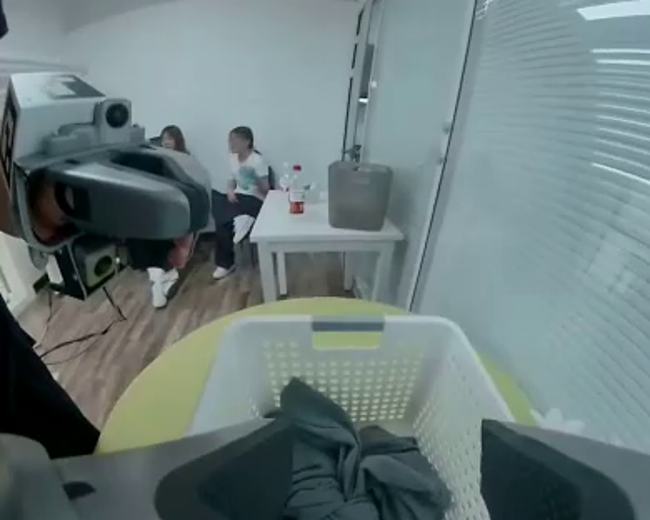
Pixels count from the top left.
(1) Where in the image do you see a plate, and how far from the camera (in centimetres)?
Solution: I'd need a view that shows the plate, and this one doesn't.
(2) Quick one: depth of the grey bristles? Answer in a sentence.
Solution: I can't find the grey bristles in this picture.
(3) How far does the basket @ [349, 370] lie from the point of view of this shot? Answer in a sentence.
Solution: Along the camera's viewing axis, the basket @ [349, 370] is 30 centimeters out.
